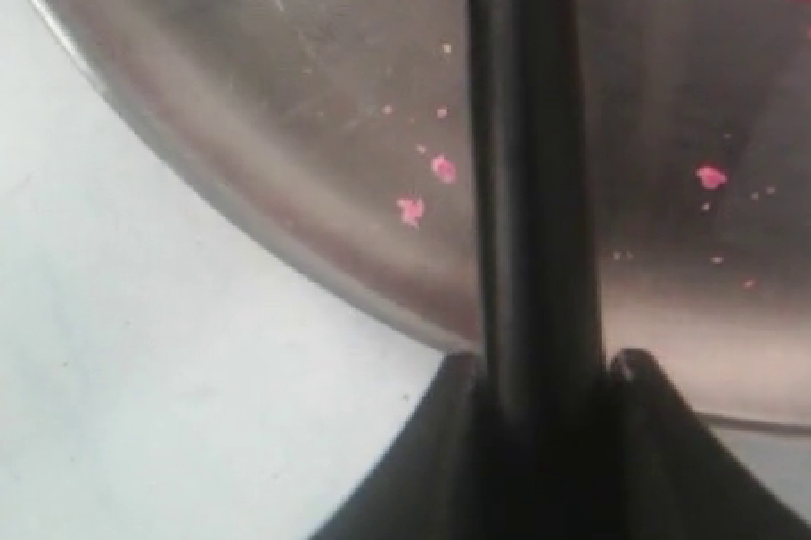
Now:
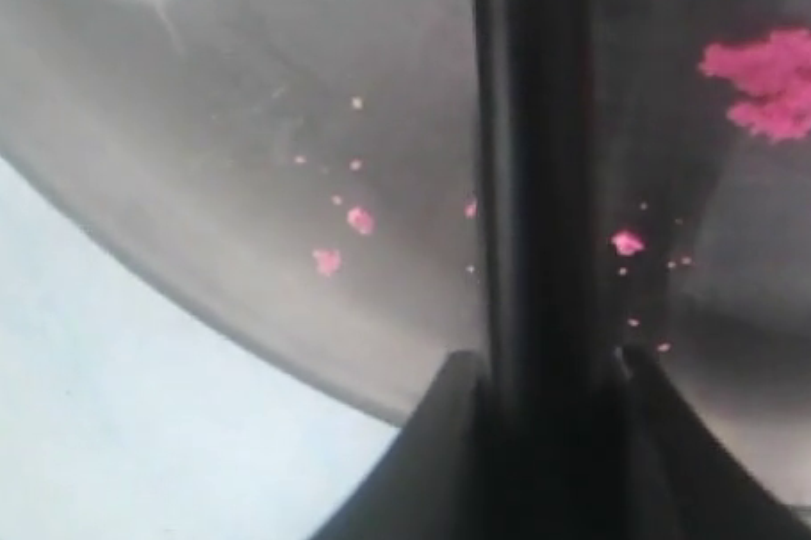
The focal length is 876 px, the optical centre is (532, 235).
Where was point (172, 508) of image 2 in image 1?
out of view
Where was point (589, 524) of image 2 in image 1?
on the gripper
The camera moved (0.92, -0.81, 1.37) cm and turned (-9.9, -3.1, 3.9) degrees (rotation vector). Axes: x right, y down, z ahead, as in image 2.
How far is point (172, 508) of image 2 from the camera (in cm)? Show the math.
In image 1: out of view, so can't triangulate
Estimated depth ≈ 18.0 cm
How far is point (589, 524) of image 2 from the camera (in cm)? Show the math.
In image 1: it moves with the camera, so can't triangulate
Estimated depth ≈ 8.0 cm
